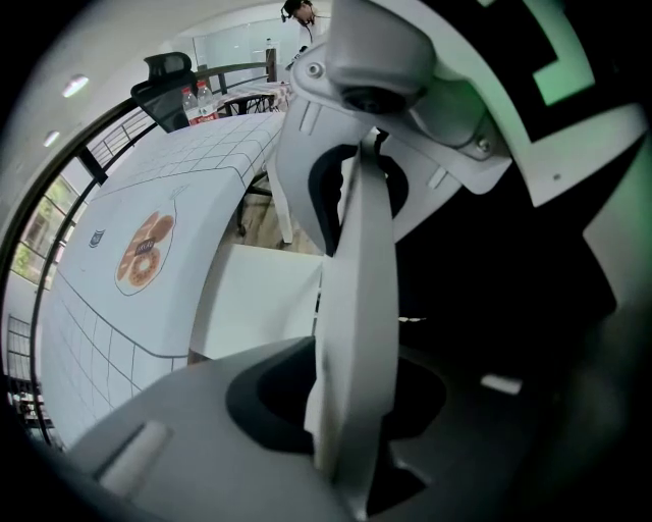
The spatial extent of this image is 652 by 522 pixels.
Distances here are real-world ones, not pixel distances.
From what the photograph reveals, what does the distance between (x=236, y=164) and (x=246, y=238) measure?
2.865 feet

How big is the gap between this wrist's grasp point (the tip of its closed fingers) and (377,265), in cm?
6.2

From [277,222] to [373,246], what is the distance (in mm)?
1103

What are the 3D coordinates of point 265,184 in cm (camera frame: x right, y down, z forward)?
(-58.1, -70.0, 125.0)

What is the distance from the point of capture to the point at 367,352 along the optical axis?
6.0 centimetres

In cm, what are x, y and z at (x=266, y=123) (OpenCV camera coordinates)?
(-17.5, -38.1, 32.4)

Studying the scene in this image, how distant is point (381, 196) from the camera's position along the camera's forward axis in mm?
97

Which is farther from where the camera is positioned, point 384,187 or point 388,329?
point 384,187

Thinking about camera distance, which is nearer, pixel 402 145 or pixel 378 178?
pixel 402 145

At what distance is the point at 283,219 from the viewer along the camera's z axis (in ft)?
2.646

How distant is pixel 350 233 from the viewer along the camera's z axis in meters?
0.101

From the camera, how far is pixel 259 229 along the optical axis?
3.391ft

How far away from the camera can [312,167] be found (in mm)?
72

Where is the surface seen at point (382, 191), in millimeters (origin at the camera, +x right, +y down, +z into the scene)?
(36, -47, 96)

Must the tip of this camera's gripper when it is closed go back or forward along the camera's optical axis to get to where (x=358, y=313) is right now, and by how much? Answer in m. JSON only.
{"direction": "back", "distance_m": 0.042}

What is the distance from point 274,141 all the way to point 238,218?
77.8cm

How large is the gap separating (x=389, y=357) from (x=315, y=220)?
0.089m

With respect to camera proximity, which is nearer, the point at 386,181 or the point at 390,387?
the point at 390,387

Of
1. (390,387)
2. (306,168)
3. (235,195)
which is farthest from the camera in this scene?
(235,195)

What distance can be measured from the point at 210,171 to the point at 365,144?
0.913 feet

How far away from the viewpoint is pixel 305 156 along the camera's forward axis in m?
0.067

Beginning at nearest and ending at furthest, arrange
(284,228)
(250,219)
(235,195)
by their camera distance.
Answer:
(235,195)
(284,228)
(250,219)

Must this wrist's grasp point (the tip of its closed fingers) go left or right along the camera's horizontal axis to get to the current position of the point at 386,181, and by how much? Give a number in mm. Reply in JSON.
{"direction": "right", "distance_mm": 34}

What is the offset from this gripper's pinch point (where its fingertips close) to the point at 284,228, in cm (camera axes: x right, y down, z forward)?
(-27.2, -24.4, 76.8)

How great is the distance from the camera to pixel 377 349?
2.40 inches

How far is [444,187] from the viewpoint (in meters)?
0.064
